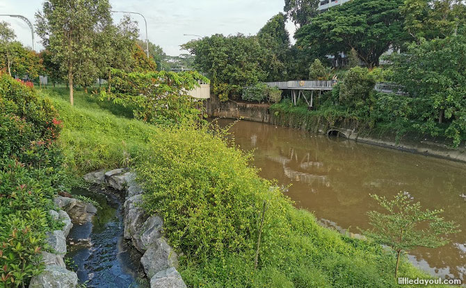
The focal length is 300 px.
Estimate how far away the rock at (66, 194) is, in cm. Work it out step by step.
Edge pixels: (58, 193), (71, 195)
Physical span: about 34.8 cm
Apparent span = sqrt((71 - 58)^2 + (195 - 193)^2) = 13 px
Depth = focal length * physical span / apparent span = 300 * 34.8 / 13 = 803.1 cm
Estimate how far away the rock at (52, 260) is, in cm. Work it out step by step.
Edge pixels: (42, 258), (64, 261)
Physical span: about 33.0 cm
Apparent span = sqrt((64 - 42)^2 + (261 - 258)^2) = 22 px
Depth = focal length * physical span / apparent span = 300 * 33.0 / 22 = 450.0 cm
